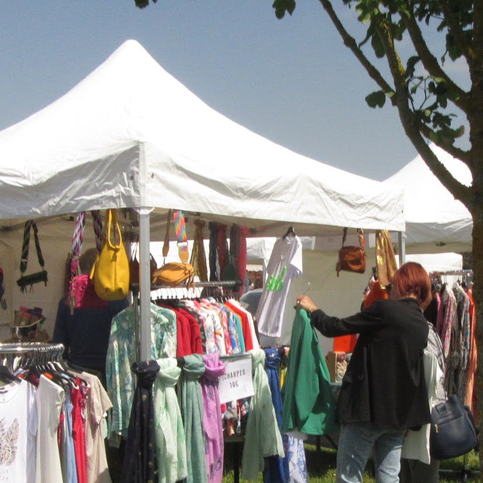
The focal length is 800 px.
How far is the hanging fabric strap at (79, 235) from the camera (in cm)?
585.5
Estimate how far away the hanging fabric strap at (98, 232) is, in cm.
589.5
